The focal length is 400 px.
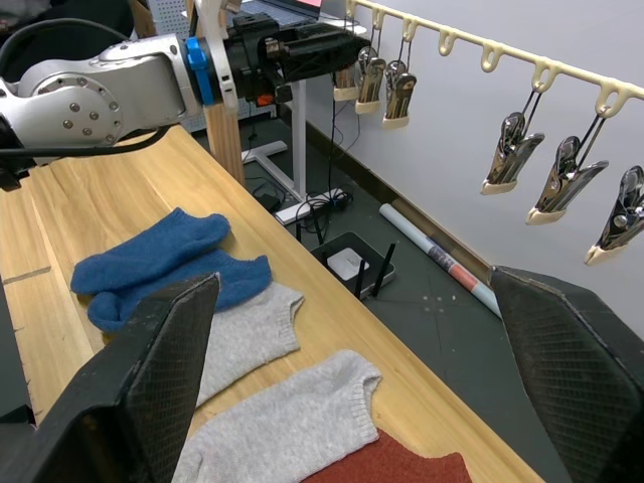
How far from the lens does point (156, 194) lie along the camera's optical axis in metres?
0.555

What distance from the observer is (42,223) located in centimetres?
50.6

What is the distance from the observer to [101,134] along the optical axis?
0.277 metres

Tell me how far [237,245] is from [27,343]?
0.231m

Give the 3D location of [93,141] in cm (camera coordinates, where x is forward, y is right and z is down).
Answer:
(27.6, -16.6, -7.0)

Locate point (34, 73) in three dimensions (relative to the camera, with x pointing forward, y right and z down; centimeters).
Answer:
(25.4, -19.2, -10.9)

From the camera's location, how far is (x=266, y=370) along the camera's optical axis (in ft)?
1.158

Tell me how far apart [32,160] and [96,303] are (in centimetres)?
17.2

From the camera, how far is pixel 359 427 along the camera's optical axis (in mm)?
307

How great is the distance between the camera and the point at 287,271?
1.446ft

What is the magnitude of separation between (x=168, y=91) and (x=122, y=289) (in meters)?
0.223

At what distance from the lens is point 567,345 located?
7.2 cm

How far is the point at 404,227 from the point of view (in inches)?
54.87

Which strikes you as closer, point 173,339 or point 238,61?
point 173,339

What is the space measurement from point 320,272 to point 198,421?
0.630 feet

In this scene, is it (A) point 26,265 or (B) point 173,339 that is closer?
(B) point 173,339

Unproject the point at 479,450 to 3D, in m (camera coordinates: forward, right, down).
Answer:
(0.297, 0.119, 0.163)

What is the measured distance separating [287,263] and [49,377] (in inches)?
9.89

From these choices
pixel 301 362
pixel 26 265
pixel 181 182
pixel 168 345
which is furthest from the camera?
pixel 181 182

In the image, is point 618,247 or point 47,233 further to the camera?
point 47,233

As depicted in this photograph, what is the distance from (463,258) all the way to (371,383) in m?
1.010

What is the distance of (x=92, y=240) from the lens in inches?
19.07

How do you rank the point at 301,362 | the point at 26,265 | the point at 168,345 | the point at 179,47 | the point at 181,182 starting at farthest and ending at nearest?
1. the point at 181,182
2. the point at 26,265
3. the point at 301,362
4. the point at 179,47
5. the point at 168,345
